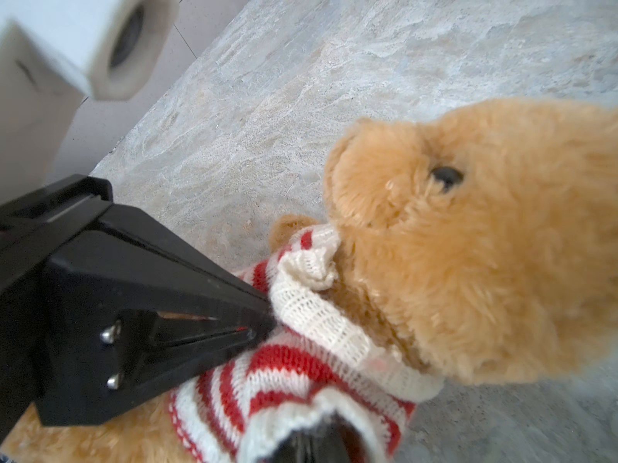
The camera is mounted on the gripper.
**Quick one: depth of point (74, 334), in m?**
0.071

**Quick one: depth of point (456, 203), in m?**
0.088

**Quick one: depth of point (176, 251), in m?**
0.095

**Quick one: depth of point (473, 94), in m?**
0.233

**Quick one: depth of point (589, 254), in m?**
0.073

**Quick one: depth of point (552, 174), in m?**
0.078

